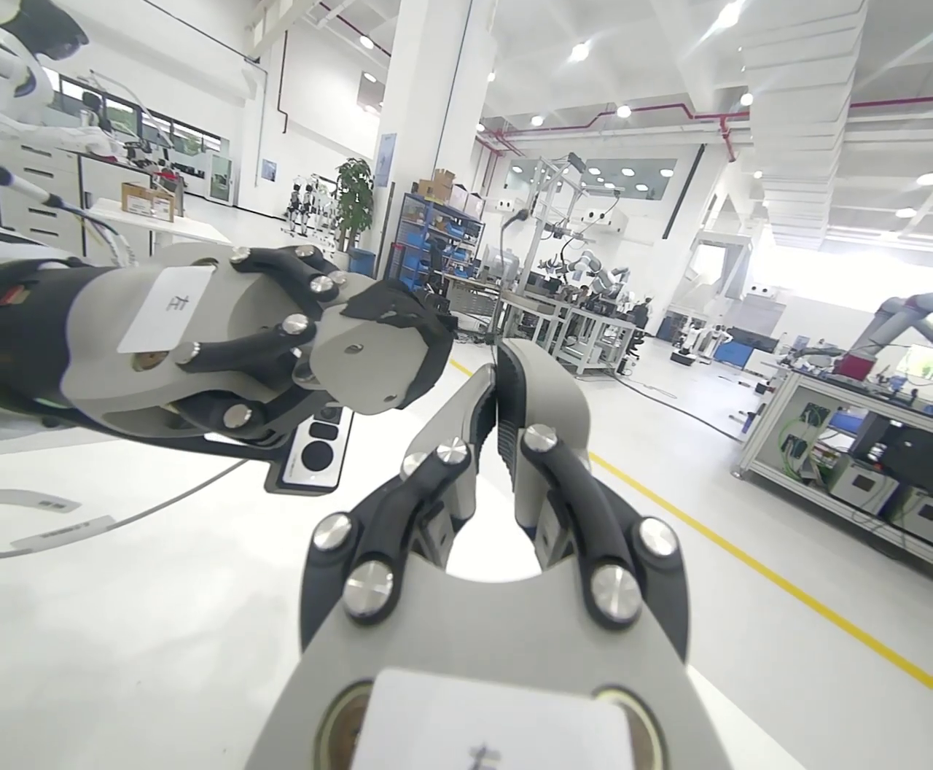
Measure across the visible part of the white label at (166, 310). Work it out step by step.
True size ≈ 3.6 cm
Endpoints: (144, 352), (192, 266)
Apparent size = √((192 - 144)² + (352 - 266)²) = 98 px
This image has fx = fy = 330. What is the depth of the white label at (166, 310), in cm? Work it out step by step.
Distance = focal length · true size / apparent size = 330 · 3.6 / 98 = 12.1 cm
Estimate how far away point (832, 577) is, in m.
1.747
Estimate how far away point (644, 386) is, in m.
4.451
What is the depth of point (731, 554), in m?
1.709
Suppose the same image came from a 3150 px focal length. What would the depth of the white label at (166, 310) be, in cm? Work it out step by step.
Distance = focal length · true size / apparent size = 3150 · 3.6 / 98 = 115.7 cm
